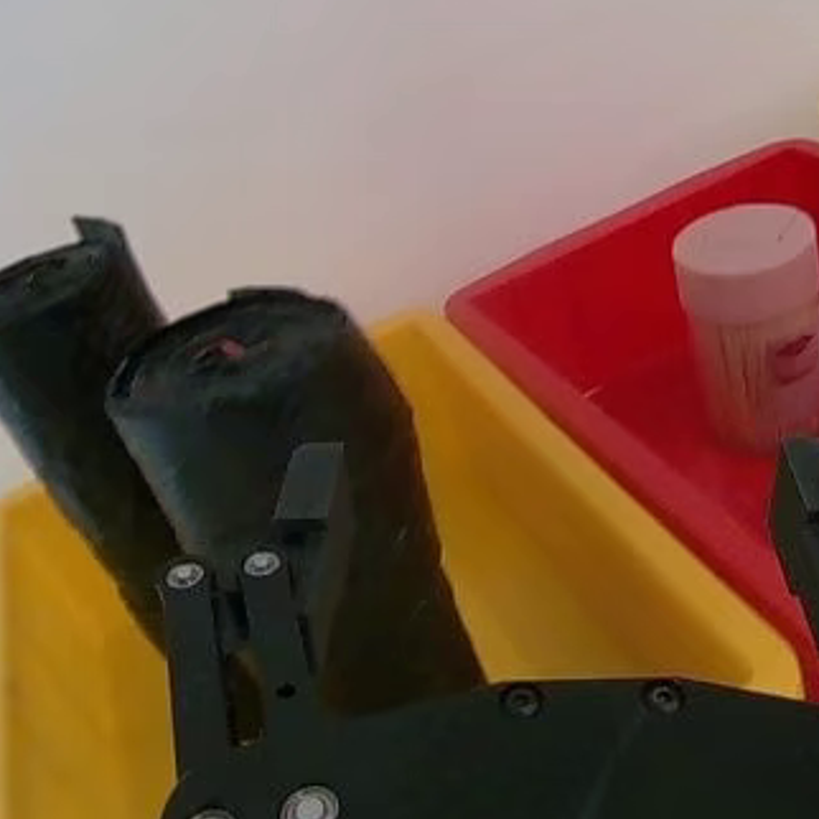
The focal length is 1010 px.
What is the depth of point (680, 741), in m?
0.11
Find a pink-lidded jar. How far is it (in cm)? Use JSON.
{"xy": [746, 260], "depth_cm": 35.4}
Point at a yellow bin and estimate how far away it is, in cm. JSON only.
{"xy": [571, 581], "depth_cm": 34.2}
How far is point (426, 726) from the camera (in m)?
0.12
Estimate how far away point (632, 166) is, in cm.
50.9
